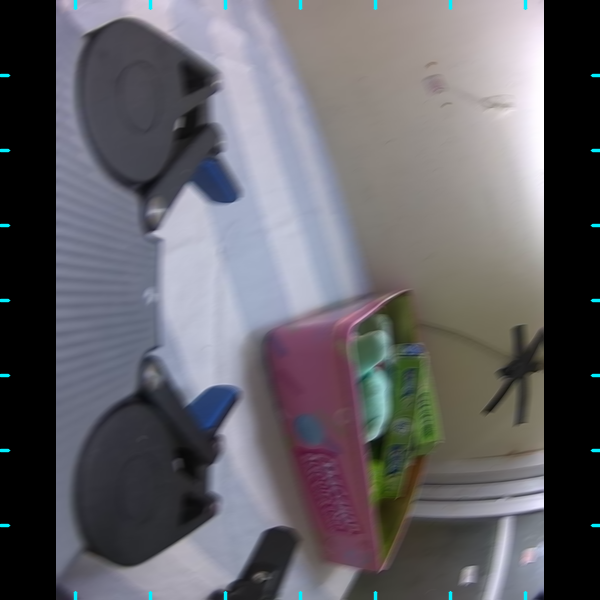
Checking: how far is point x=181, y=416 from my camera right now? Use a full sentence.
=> Measured from the camera, point x=181, y=416 is 7 centimeters away.
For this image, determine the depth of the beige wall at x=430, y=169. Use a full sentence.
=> Looking through the camera, the beige wall at x=430, y=169 is about 36 centimeters away.
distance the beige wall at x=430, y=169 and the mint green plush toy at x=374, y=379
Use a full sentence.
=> Measured in 3D, the distance from the beige wall at x=430, y=169 to the mint green plush toy at x=374, y=379 is 32 centimeters.
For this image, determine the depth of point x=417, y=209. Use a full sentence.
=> Point x=417, y=209 sits 39 centimeters from the camera.
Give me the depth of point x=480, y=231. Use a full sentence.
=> Relative to the camera, point x=480, y=231 sits at a depth of 35 centimeters.
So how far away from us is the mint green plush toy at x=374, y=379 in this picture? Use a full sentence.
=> The camera sees the mint green plush toy at x=374, y=379 at a depth of 23 centimeters.
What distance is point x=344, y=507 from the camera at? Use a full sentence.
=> In camera coordinates, point x=344, y=507 has a depth of 18 centimeters.
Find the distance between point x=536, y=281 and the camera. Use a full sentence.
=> Point x=536, y=281 appears at a camera distance of 32 centimeters.
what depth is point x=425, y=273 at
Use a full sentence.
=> Point x=425, y=273 sits 41 centimeters from the camera.
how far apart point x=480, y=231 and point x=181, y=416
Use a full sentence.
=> From point x=480, y=231 to point x=181, y=416 it is 43 centimeters.
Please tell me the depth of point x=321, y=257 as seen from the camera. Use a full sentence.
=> Point x=321, y=257 lies at roughly 32 centimeters from the camera.
